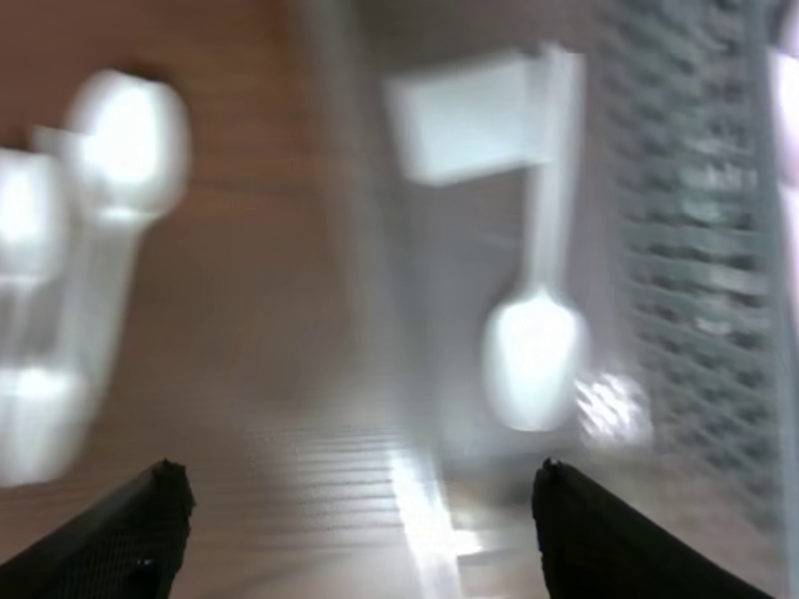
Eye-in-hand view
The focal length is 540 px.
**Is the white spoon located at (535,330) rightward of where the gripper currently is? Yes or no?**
yes

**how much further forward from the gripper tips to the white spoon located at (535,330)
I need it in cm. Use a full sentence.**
Counting only the direction the gripper points, the white spoon located at (535,330) is ahead of the jaw tips by 15.5 centimetres.

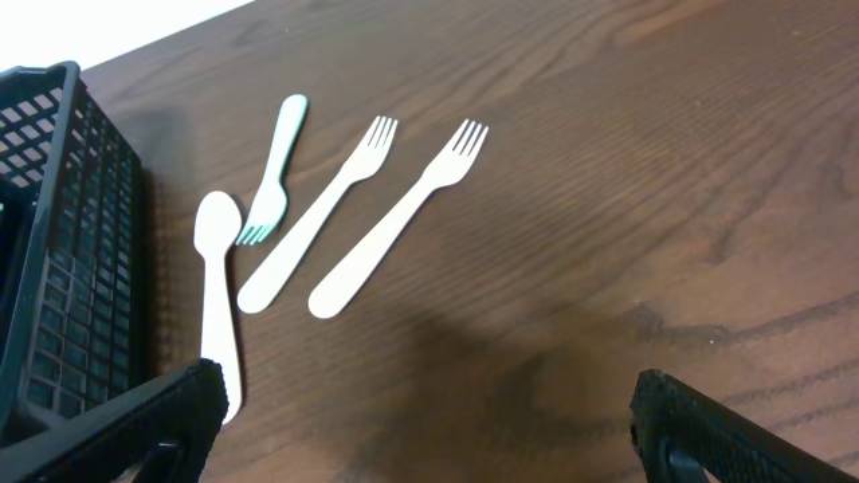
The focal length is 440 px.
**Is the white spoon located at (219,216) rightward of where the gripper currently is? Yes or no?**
no

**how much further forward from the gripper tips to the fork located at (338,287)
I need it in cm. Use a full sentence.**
Counting only the direction the gripper points, the fork located at (338,287) is ahead of the jaw tips by 14.6 centimetres.

